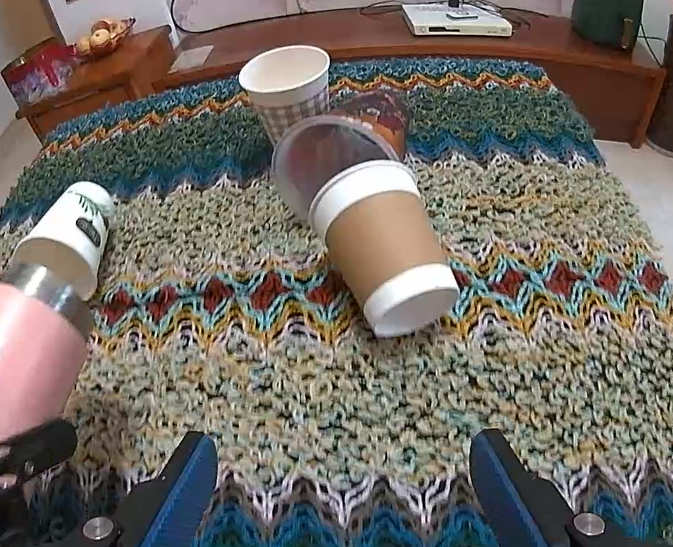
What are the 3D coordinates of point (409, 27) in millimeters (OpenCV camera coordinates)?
(227, -798, 1239)

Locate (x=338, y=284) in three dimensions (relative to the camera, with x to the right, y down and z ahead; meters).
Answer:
(0.001, 0.007, 0.281)

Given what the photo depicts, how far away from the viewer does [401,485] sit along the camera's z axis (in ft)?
0.67

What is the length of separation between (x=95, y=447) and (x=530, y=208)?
1.145 feet

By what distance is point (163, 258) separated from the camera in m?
0.32

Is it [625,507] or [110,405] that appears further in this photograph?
[110,405]

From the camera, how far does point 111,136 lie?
17.80 inches

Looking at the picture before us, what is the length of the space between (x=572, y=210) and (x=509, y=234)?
6.6cm

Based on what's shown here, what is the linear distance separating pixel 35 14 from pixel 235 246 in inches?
125.80

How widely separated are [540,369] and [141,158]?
41.0 centimetres

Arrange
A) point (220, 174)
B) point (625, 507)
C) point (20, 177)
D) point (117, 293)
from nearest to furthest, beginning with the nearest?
1. point (625, 507)
2. point (117, 293)
3. point (220, 174)
4. point (20, 177)

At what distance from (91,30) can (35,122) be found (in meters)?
0.37

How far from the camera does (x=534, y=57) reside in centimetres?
115.1

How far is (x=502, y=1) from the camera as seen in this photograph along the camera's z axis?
53.07 inches

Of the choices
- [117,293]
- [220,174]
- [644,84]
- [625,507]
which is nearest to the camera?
[625,507]

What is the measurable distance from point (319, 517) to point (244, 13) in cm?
170.0

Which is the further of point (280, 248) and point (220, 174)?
point (220, 174)

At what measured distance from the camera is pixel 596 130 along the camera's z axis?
1349 millimetres

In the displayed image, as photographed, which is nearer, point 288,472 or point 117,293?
point 288,472

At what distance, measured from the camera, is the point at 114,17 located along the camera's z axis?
1.27 meters

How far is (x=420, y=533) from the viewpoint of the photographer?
187 millimetres

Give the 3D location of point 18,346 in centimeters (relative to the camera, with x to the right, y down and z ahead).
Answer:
(-13.2, 2.6, 14.4)

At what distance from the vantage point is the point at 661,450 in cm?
18.7
